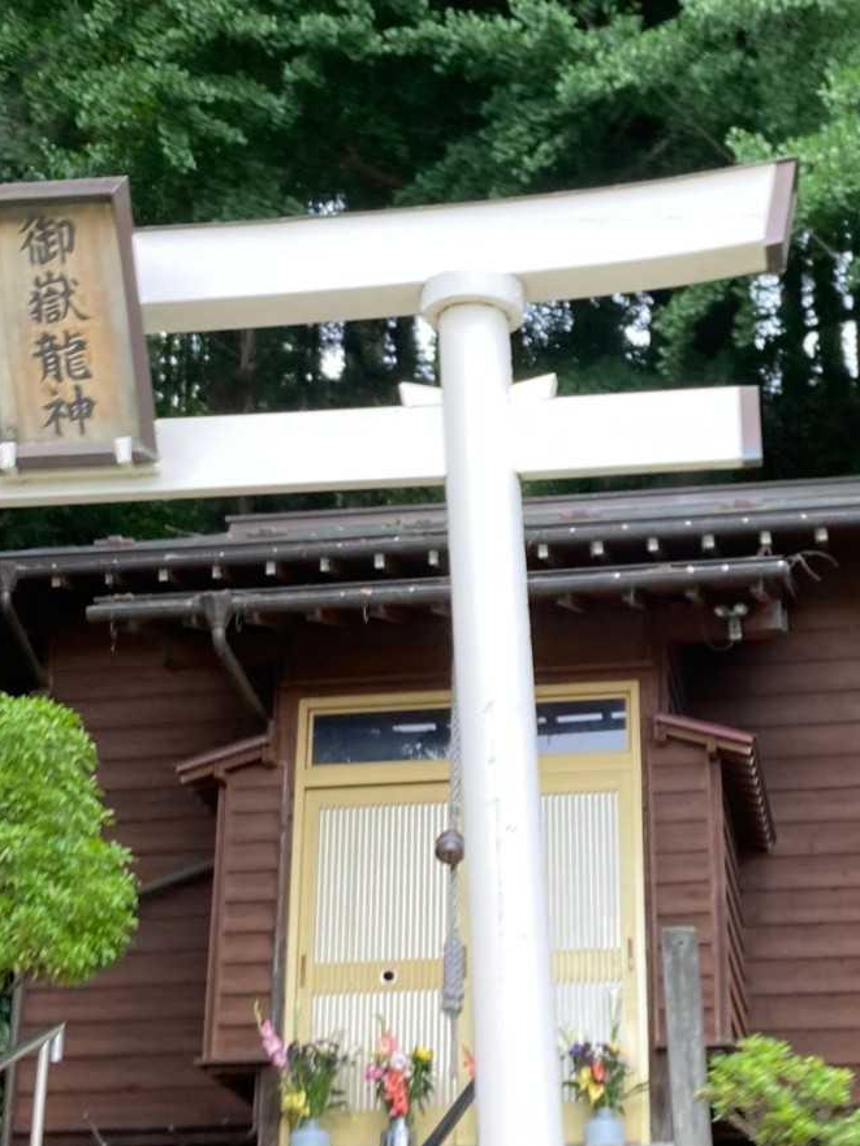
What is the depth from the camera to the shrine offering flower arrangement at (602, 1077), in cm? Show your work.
Edge pixels: (597, 1042), (597, 1113)
Physical size parallel to the image plane ~ 32.6 cm
Size in the image = 1113 - 1042 = 71 px
Focal length ~ 1900 px
Depth = focal length * physical size / size in the image = 1900 * 32.6 / 71 = 872.4 cm
